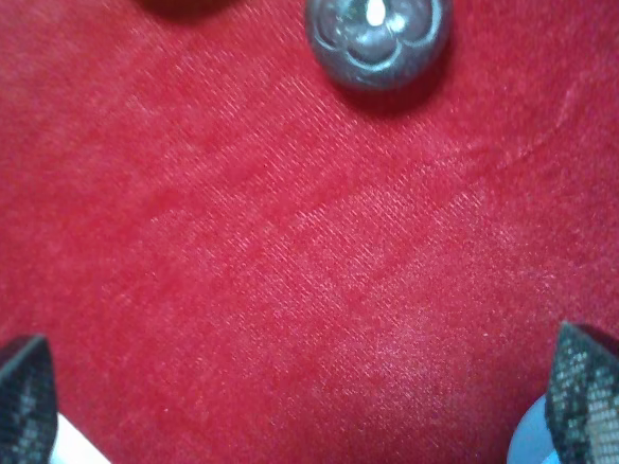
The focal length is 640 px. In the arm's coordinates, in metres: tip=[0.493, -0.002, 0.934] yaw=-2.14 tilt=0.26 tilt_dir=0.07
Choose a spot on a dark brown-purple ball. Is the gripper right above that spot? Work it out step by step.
Dark brown-purple ball: pixel (377, 9)
Spot straight below the gripper: (337, 197)
Gap right in the image ≈ 0.015 m
Gap up in the image ≈ 0.081 m
Image right, in the arm's axes = (cos(yaw), sin(yaw)) = (cos(-2.14), sin(-2.14)) = (-0.539, -0.842)
Image up, in the arm's axes = (-sin(yaw), cos(yaw)) = (0.842, -0.539)
Move = gap right × image right + gap up × image up = 0.015 × (-0.539, -0.842) + 0.081 × (0.842, -0.539) = (0.060, -0.056) m
Target = tip + move = (0.493, -0.002) + (0.060, -0.056) = (0.553, -0.058) m
Length of the move = √(0.060² + (-0.056)²) = 0.082 m
Lined up (within 0.02 m)? 0.082 ≥ 0.02, so no
